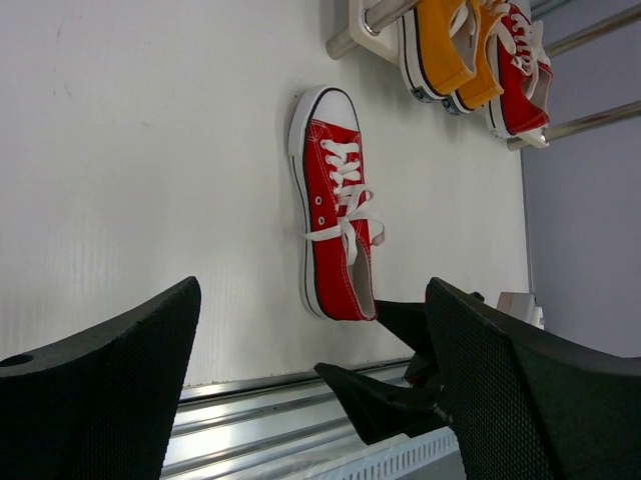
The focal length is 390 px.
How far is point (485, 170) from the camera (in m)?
0.69
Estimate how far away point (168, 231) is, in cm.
32.7
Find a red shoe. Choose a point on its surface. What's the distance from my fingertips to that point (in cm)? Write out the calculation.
Where the fingertips would meet: at (312, 290), depth: about 14.9 cm
Red shoe: at (326, 149), depth: about 39.5 cm
Ahead = object depth - fingertip depth = 39.5 - 14.9 = 24.6 cm
Right of the fingertips: about 0.8 cm
Down from the fingertips: about -11.2 cm
Total distance = sqrt(ahead^2 + right^2 + down^2) = sqrt(24.6^2 + 0.8^2 + (-11.2)^2) = 27.0 cm
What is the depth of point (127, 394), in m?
0.09
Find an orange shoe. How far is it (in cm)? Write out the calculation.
Pixel: (439, 29)
Edge pixels: (400, 51), (476, 51)
Size in pixels = 476 - 400 = 76 px
Real size: about 8.4 cm
Depth = focal length * real size / size in pixels = 390 * 8.4 / 76 = 43.1 cm
